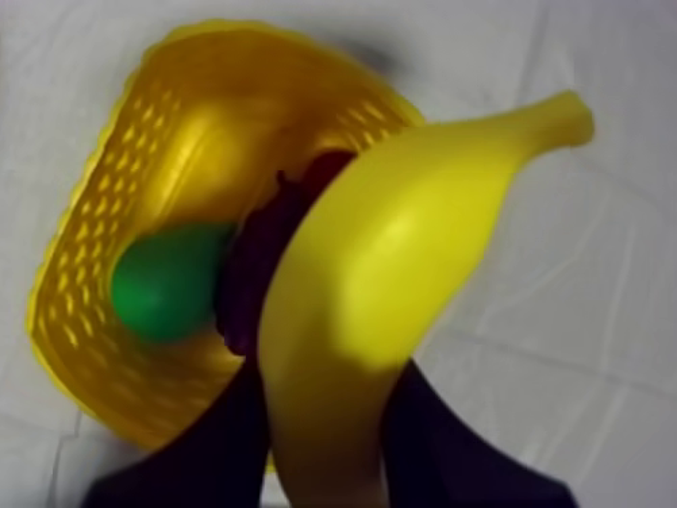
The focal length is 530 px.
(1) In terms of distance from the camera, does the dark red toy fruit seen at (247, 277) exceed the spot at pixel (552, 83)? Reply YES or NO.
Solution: NO
